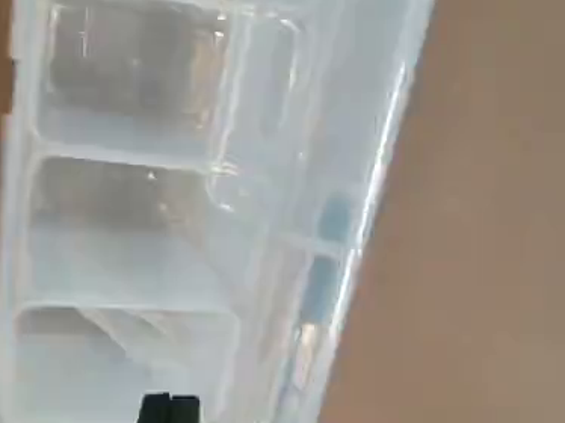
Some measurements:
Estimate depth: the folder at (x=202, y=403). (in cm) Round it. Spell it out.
not in frame
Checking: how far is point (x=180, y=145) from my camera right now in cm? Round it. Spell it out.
twenty-eight centimetres
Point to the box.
(x=123, y=237)
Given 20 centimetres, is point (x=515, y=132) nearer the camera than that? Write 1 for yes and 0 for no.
0
